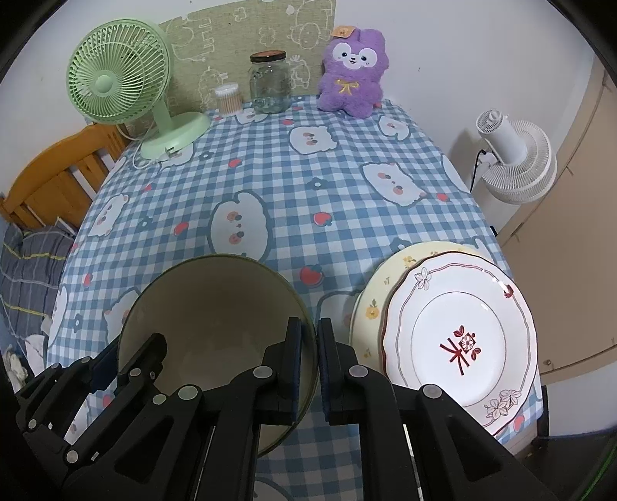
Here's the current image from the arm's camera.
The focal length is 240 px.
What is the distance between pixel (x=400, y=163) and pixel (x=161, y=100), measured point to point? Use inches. Somewhere around 18.8 inches.
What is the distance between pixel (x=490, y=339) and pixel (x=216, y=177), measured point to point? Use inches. Somewhere around 16.4 inches.
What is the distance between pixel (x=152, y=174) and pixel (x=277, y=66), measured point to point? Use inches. Somewhere around 12.5 inches.
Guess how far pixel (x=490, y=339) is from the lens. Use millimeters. Around 175 millimeters.
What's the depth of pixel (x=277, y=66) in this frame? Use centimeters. I'd estimate 36.4 centimeters.
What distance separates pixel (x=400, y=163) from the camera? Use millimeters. 360 millimeters, roughly.
